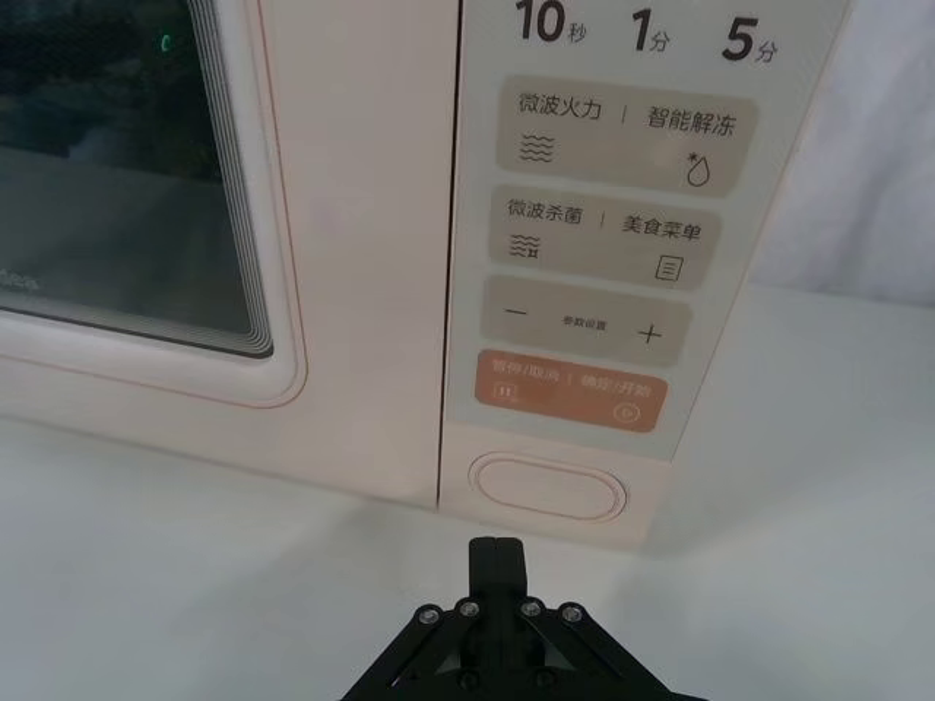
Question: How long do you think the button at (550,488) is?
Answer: In real life, the button at (550,488) is about 5.6 cm long.

